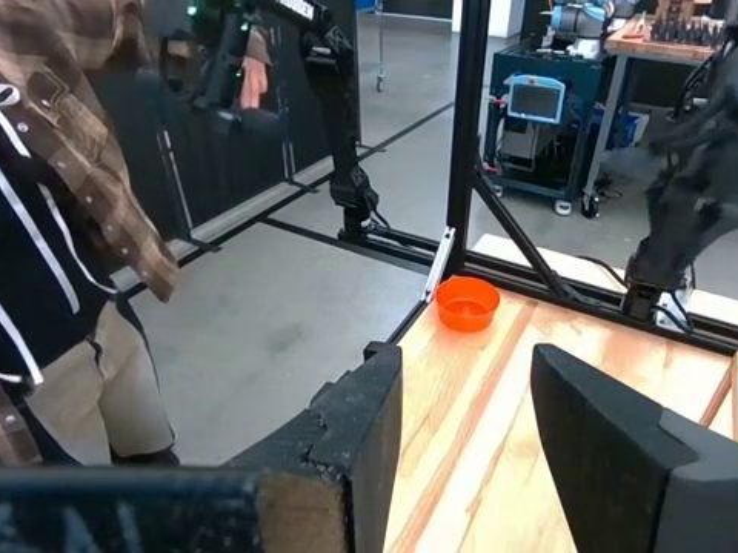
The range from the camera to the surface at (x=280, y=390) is 181.6 centimetres.
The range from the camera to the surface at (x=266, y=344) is 202.2 centimetres.
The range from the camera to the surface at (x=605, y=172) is 285.6 centimetres.
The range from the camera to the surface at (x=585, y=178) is 282.0 centimetres.
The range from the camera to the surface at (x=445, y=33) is 569.1 centimetres.
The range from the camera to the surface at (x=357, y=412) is 7.2 centimetres.
